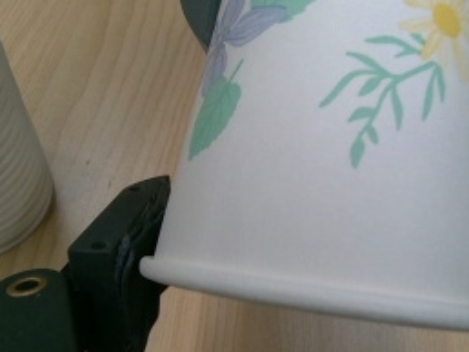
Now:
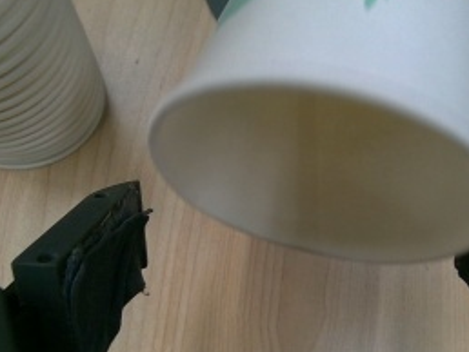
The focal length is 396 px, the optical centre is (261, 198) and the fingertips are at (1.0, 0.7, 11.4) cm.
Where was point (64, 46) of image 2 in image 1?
[10, 137]
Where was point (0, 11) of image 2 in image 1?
out of view
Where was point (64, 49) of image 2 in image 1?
[10, 140]
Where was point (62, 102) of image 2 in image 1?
[5, 192]
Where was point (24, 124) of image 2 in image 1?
out of view
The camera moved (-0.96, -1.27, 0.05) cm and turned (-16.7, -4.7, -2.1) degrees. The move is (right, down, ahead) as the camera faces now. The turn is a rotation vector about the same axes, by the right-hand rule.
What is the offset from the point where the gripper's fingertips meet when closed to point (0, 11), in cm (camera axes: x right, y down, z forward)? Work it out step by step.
Same point in image 1: out of view, so can't triangulate
Estimated depth ≈ 10.0 cm
Right of the camera ≈ -6.7 cm
Down from the camera ≈ -4.8 cm
From the fingertips = (right, down, depth) - fingertips = (-6.7, -4.8, 10.0) - (1.0, 0.7, 11.4) = (-7.7, -5.5, -1.4) cm
Is that point where the fingertips would close? no
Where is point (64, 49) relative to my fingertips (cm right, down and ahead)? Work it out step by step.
Same point in image 1: (10, 140)
Lens distortion: small
Without the rotation = (10, 140) rotated by (16.7, 4.7, 2.1) degrees = (38, 10)
Disparity in y = 10 - 49 = -39 px
Pixels from centre = 10 - 198 = -188 px
Depth = (focal length * move down - pixels from centre * move ahead) / disparity = (396 * (-1.27) - (-188) * 0.05) / (-39) = (-502.92 - (-9.4)) / (-39) = -493.52 / (-39) = 12.7 cm
Right of the camera = (x - centre x) * depth / focal length = (64 - 261) * 12.7 / 396 = -6.3 cm
Down from the camera = (y - centre y) * depth / focal length = (49 - 198) * 12.7 / 396 = -4.8 cm
From the fingertips = (right, down, depth) - fingertips = (-6.3, -4.8, 12.7) - (1.0, 0.7, 11.4) = (-7.3, -5.5, 1.3) cm
Is that point where the fingertips would close? no
